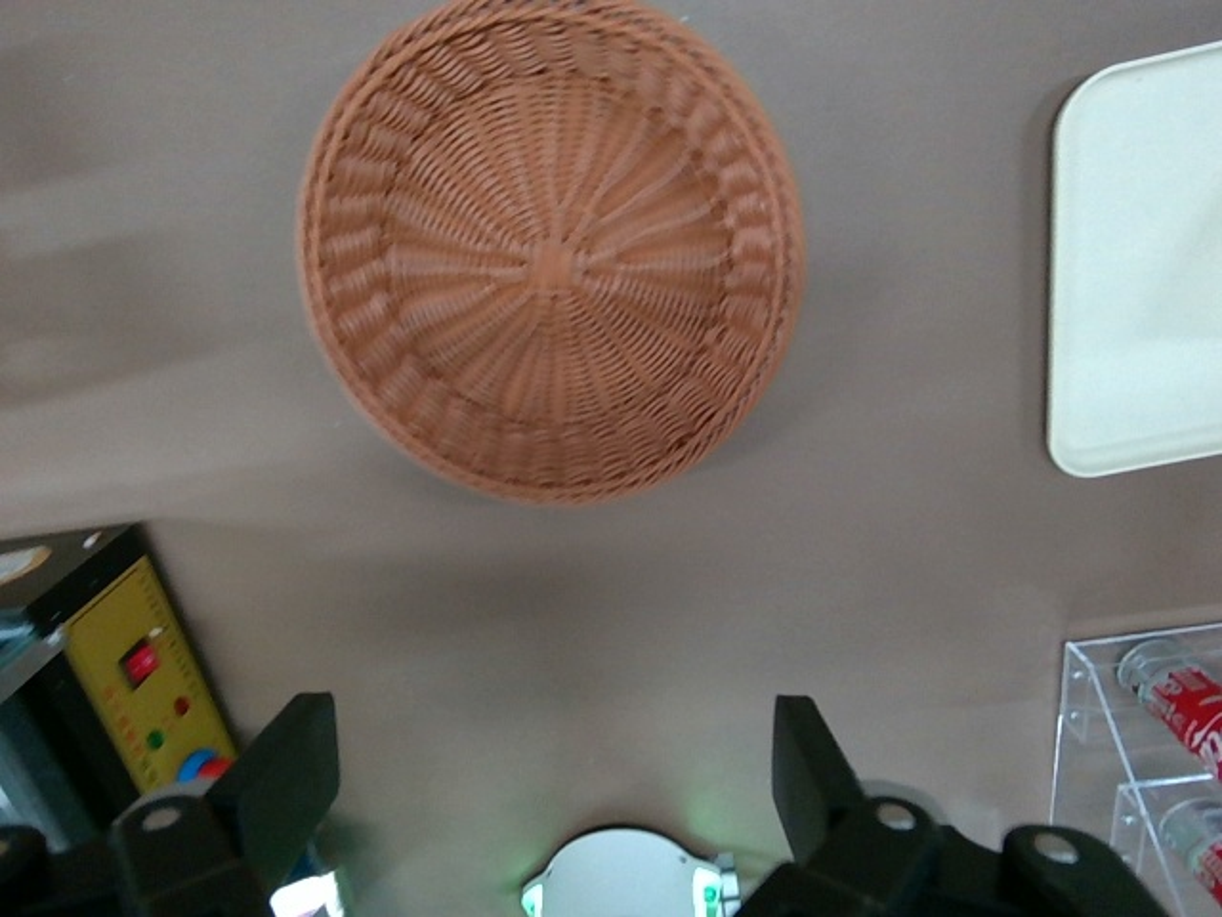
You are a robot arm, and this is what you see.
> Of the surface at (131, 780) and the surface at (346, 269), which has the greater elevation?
the surface at (131, 780)
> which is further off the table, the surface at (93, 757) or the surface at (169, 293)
the surface at (93, 757)
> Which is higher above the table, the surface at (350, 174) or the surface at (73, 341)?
the surface at (350, 174)
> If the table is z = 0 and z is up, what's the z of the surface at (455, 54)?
1.6 inches
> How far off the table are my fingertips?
14.4 inches
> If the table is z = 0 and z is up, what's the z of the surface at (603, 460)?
1.5 inches
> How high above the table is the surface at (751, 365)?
2.1 inches
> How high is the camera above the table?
19.5 inches
